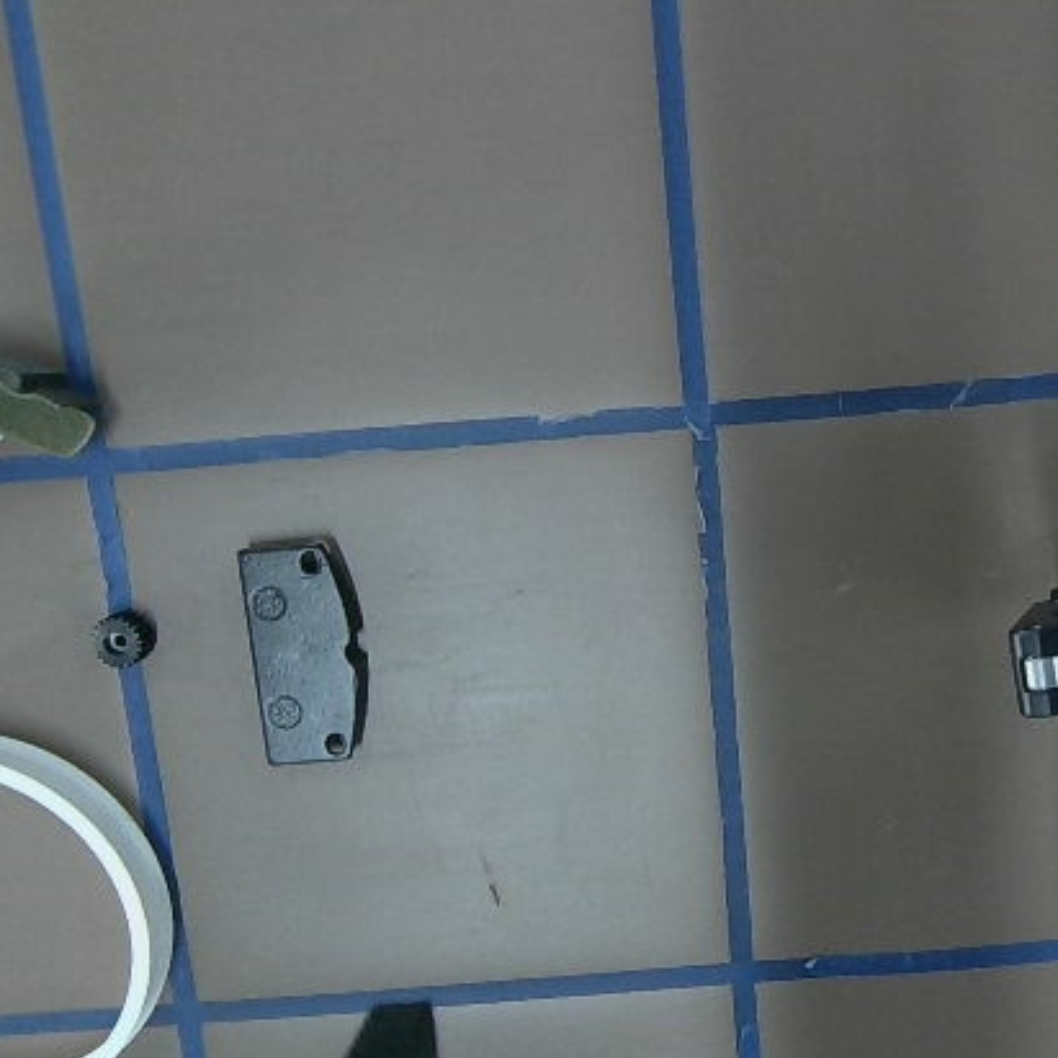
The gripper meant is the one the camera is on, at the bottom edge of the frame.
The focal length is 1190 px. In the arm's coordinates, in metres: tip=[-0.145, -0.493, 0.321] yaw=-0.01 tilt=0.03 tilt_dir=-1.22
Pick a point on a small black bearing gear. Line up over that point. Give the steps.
Small black bearing gear: at (122, 639)
Spot straight below the gripper: (727, 622)
Gap right in the image ≈ -0.243 m
Gap up in the image ≈ -0.001 m
Image right, in the arm's axes = (cos(yaw), sin(yaw)) = (cos(-0.01), sin(-0.01)) = (1.000, -0.010)
Image up, in the arm's axes = (-sin(yaw), cos(yaw)) = (0.010, 1.000)
Move = gap right × image right + gap up × image up = -0.243 × (1.000, -0.010) + (-0.001) × (0.010, 1.000) = (-0.243, 0.001) m
New position = tip + move = (-0.145, -0.493) + (-0.243, 0.001) = (-0.388, -0.492) m
Distance to move = √((-0.243)² + 0.001²) = 0.243 m
Lined up before moving (within 0.02 m)? 0.243 ≥ 0.02, so no
